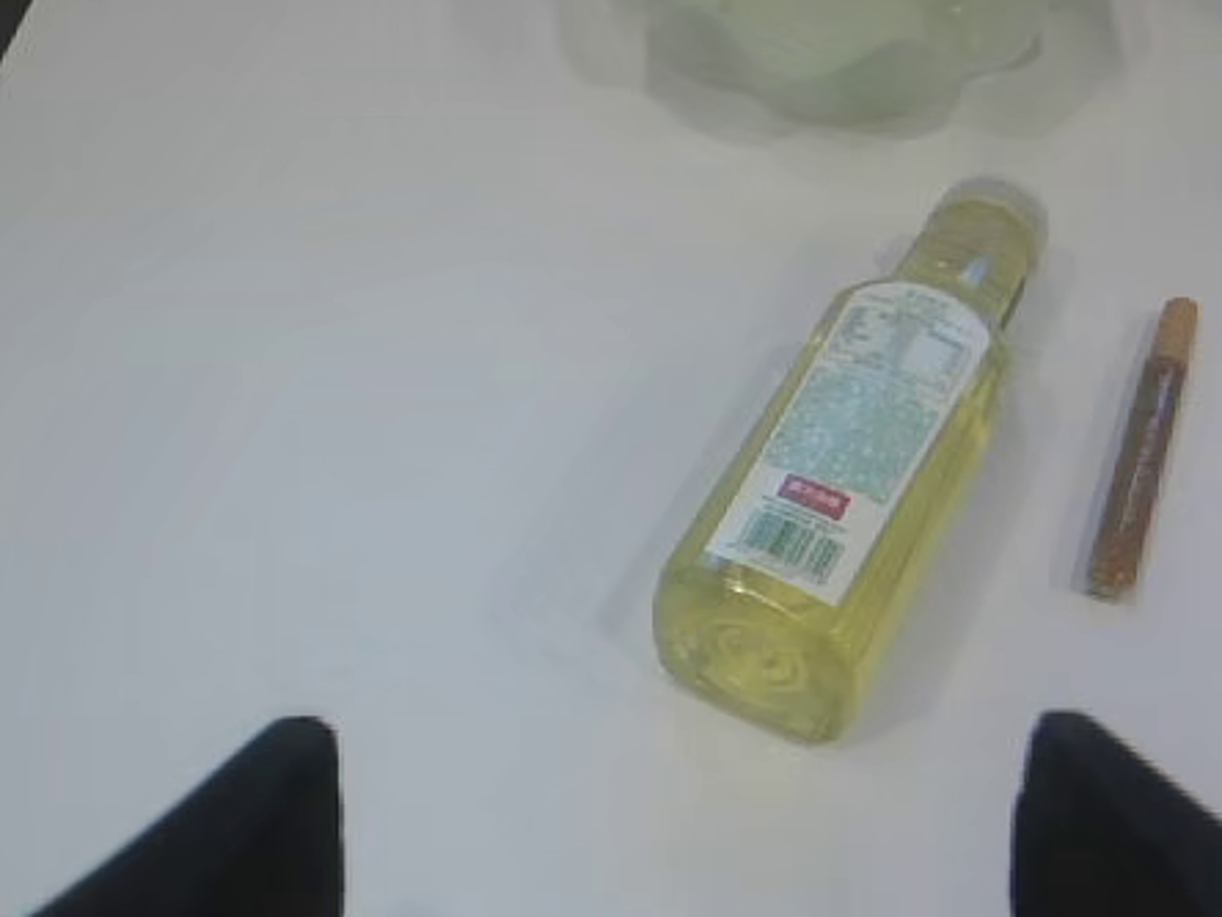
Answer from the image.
From the image, the width of the bottle is estimated at 6 centimeters.
From where the picture was taken, the bottle is about 34 centimeters away.
